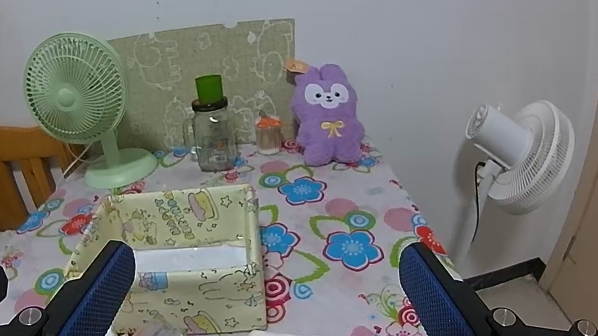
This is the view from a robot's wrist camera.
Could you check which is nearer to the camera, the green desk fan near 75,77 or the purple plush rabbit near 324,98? green desk fan
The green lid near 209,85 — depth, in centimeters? 61.8
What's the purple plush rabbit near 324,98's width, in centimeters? 11.9
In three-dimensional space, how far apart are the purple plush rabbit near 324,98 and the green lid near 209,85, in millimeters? 229
